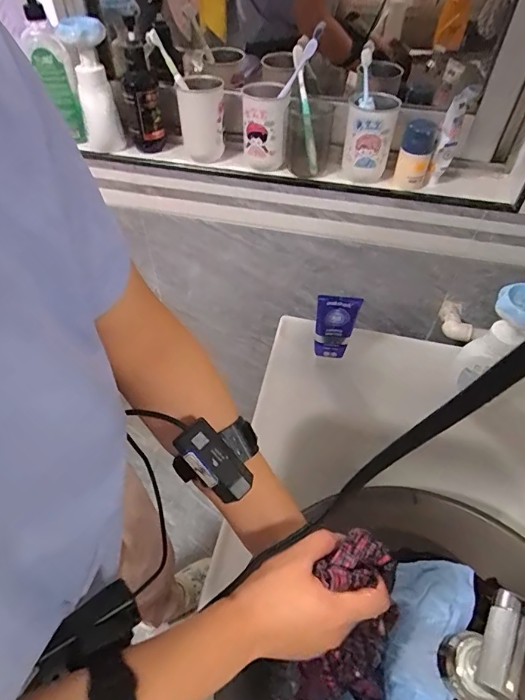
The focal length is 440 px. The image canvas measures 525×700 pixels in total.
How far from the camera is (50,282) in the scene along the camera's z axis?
0.829 feet

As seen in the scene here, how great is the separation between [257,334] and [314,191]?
388 millimetres

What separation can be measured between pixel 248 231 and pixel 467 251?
402 millimetres

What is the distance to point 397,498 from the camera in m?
0.56

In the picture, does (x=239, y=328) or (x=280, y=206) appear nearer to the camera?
(x=280, y=206)

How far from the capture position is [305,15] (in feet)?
3.56

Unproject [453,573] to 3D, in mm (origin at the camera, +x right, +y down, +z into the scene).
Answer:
(229, 267, 524)

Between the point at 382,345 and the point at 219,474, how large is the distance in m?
0.44

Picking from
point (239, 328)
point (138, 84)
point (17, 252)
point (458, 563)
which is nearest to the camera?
point (17, 252)

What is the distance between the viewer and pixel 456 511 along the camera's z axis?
527mm

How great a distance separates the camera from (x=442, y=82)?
0.75 metres

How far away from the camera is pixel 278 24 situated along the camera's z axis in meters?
1.17

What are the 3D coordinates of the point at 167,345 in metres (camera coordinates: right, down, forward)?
(-0.080, -0.004, 0.369)

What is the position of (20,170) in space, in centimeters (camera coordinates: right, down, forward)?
(-12.2, -9.1, 22.1)

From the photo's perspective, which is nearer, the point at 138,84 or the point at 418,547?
the point at 418,547

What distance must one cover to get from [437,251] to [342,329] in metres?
0.30

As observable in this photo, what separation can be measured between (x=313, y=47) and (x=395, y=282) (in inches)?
16.50

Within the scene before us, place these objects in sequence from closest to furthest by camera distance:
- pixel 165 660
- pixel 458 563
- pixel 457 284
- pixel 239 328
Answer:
1. pixel 165 660
2. pixel 458 563
3. pixel 457 284
4. pixel 239 328

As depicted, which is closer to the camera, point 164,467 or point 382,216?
point 382,216

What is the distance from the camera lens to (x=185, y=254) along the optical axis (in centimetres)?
92.1

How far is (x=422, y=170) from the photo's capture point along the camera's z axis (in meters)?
0.70

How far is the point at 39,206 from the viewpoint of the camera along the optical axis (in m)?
0.24

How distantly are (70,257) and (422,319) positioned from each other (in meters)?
0.77
